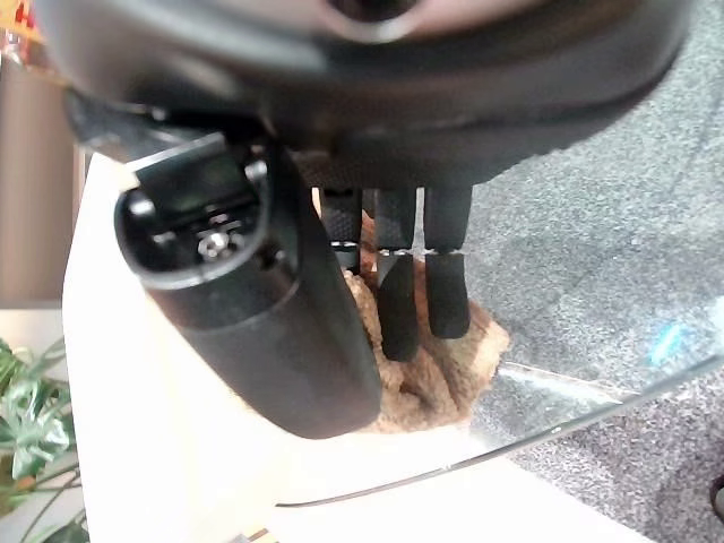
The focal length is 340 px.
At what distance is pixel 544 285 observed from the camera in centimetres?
46.3

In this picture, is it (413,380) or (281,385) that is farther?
(413,380)

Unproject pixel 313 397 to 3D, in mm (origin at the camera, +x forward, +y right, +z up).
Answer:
(81, -11, -28)

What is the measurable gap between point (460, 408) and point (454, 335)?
0.108ft

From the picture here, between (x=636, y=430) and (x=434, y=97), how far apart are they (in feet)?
1.641

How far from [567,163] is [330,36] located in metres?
0.497

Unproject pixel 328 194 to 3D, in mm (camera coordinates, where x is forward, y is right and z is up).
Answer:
(113, -11, 29)

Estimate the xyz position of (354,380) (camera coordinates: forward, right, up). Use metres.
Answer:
(0.086, -0.002, -0.025)

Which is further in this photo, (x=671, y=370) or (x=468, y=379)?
(x=671, y=370)

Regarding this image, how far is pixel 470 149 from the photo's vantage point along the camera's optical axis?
64 millimetres

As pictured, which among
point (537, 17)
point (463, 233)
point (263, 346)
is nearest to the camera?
point (537, 17)

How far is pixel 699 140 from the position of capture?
0.351m

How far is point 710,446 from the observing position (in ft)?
1.138

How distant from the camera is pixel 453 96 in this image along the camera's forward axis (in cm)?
5.0

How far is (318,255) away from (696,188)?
467mm

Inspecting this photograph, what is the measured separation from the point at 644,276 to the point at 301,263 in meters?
0.467

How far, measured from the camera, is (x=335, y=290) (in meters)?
0.074

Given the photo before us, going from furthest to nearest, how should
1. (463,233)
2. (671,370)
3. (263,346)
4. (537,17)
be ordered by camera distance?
(671,370) > (463,233) > (263,346) > (537,17)

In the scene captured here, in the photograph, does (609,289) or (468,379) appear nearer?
(468,379)

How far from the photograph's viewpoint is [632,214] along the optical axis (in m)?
0.394

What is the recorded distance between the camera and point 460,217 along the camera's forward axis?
4.66 inches

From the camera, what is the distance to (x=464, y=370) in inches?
5.24

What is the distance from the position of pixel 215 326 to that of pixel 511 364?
1.661 feet
